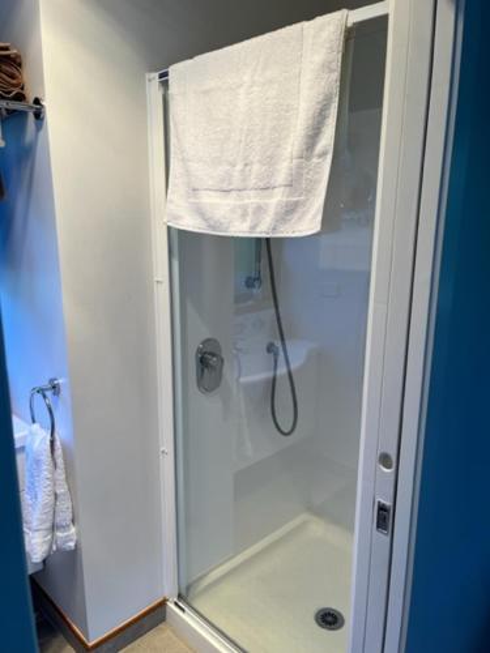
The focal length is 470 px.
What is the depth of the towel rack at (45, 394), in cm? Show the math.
Opposite edges: (58, 379), (50, 443)
Real span ≈ 21.8 cm
Span in pixels = √((58 - 50)² + (443 - 379)²) = 64 px
Distance = focal length × real span / span in pixels = 470 × 21.8 / 64 = 160.1 cm
